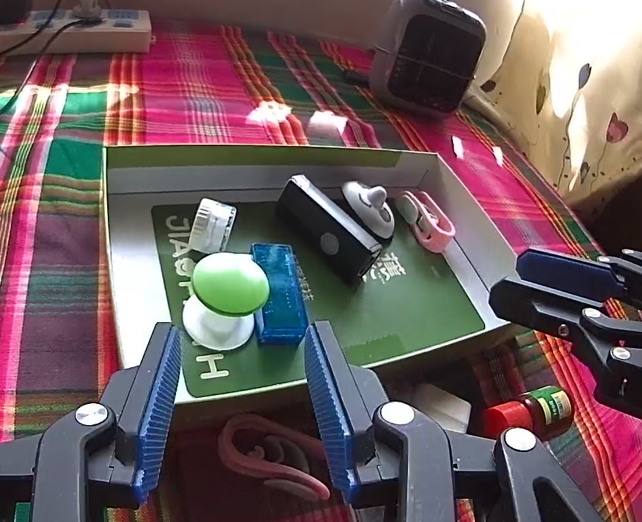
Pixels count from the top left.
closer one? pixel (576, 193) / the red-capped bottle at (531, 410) red-capped bottle at (531, 410)
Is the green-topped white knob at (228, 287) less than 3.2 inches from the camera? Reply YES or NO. NO
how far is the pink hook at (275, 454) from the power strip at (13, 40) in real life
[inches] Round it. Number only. 16
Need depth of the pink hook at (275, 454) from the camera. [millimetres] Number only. 155
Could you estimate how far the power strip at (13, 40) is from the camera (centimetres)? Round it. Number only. 28
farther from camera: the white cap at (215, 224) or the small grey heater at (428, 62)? small grey heater
